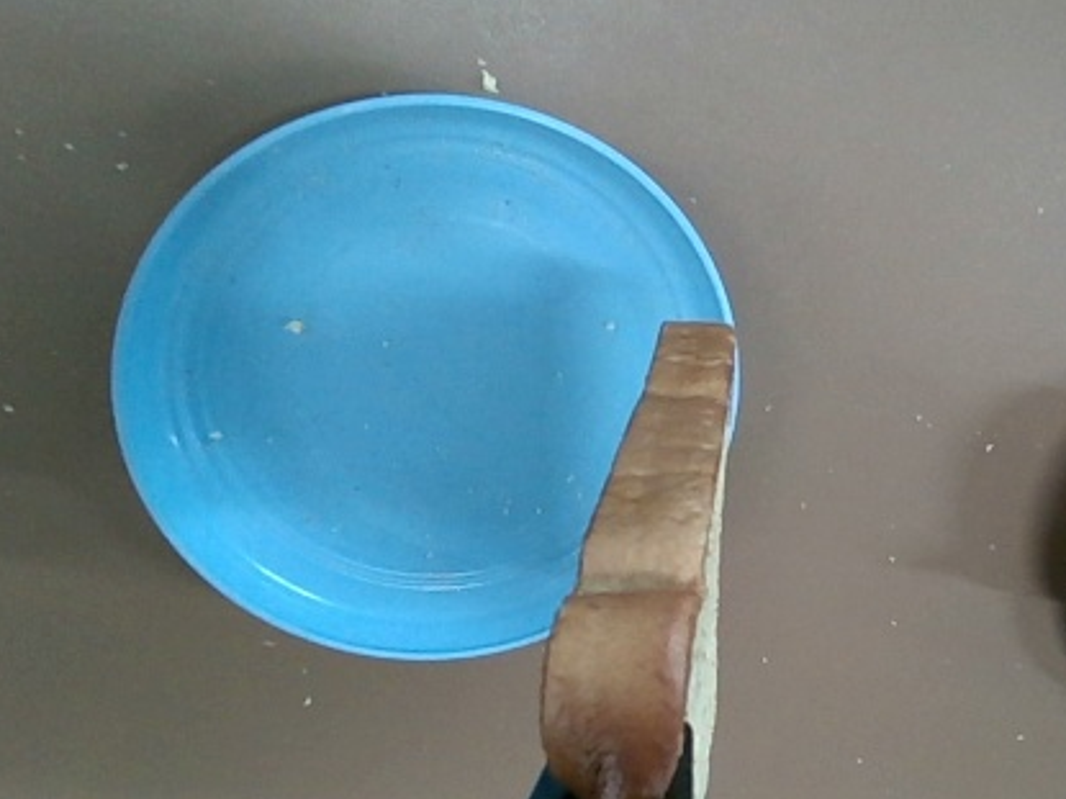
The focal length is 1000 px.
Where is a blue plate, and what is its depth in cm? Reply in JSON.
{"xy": [391, 324], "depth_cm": 32.9}
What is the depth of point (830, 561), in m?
0.424
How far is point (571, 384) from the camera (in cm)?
35.3
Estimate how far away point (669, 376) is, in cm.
19.2
